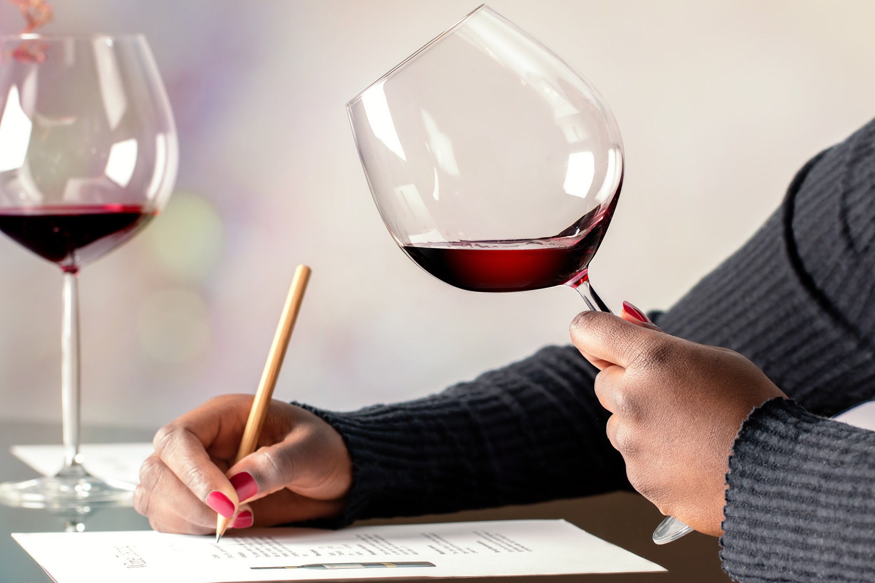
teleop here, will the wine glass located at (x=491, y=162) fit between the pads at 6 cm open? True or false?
false
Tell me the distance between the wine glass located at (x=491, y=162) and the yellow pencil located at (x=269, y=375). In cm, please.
19.7
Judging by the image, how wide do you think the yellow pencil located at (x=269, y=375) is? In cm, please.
0.7
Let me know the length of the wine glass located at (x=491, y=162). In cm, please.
22.4
